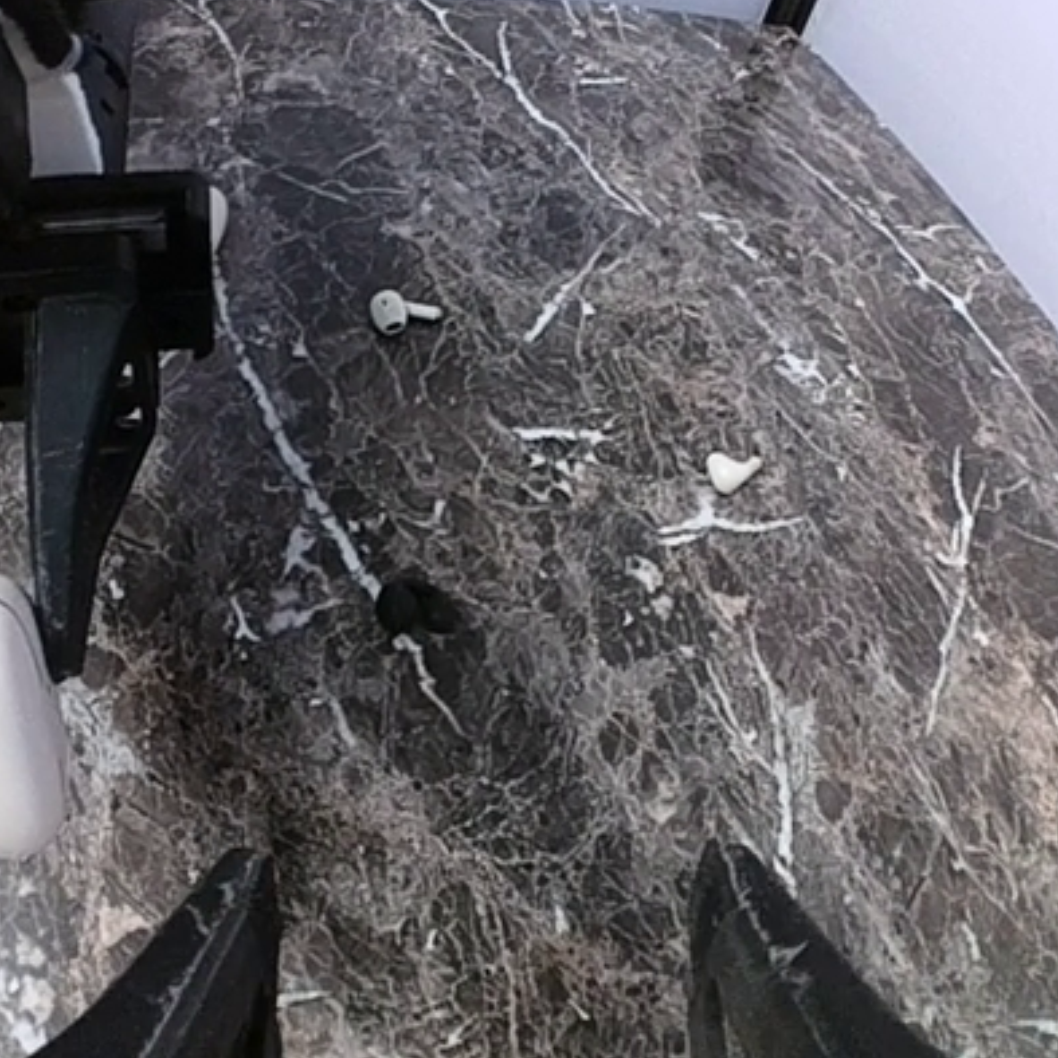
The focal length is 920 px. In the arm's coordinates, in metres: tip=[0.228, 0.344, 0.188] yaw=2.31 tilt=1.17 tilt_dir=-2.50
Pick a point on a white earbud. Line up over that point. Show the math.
White earbud: pixel (390, 310)
Going straight down, the gripper lands at: (347, 1008)
Gap right in the image ≈ -0.004 m
Gap up in the image ≈ 0.273 m
Image right, in the arm's axes = (cos(yaw), sin(yaw)) = (cos(2.31), sin(2.31)) = (-0.674, 0.739)
Image up, in the arm's axes = (-sin(yaw), cos(yaw)) = (-0.739, -0.674)
Move = gap right × image right + gap up × image up = -0.004 × (-0.674, 0.739) + 0.273 × (-0.739, -0.674) = (-0.199, -0.187) m
Target = tip + move = (0.228, 0.344) + (-0.199, -0.187) = (0.029, 0.157) m
Distance to move = √((-0.199)² + (-0.187)²) = 0.273 m
Already lined up (within 0.02 m)? 0.273 ≥ 0.02, so no
